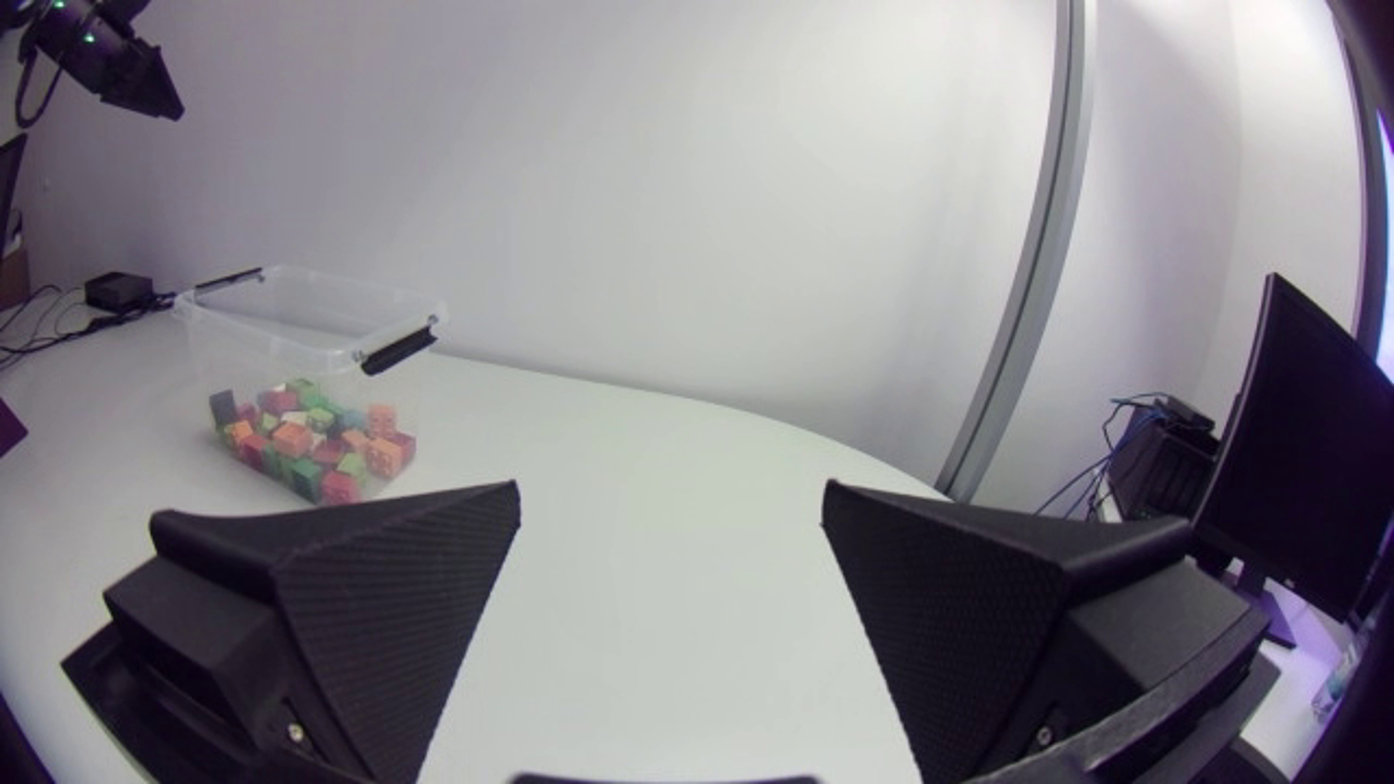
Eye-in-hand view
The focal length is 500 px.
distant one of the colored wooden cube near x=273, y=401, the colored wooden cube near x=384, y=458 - The colored wooden cube near x=384, y=458.
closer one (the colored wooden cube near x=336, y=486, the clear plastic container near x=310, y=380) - The clear plastic container.
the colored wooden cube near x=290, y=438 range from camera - 34 cm.
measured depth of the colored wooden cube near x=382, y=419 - 40 cm.
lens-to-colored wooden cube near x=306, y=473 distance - 36 cm.
